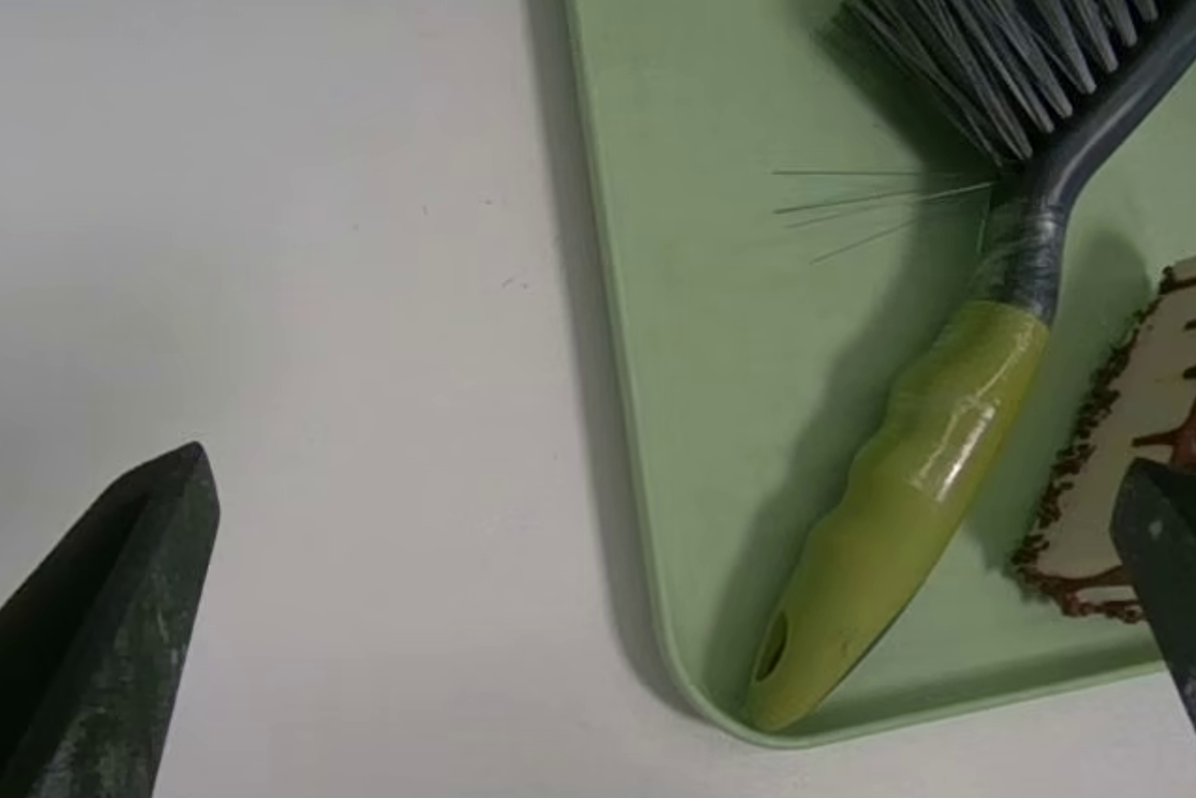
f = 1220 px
The brush handle @ x=874, y=545 less wide than 6 centimeters? True or false?
=> true
Please tell me the depth of the brush handle @ x=874, y=545 as seen from the camera. (Unit: cm) Number only.
=> 27.9
how long the brush handle @ x=874, y=545 is? (Unit: cm) Number only.
=> 14.4
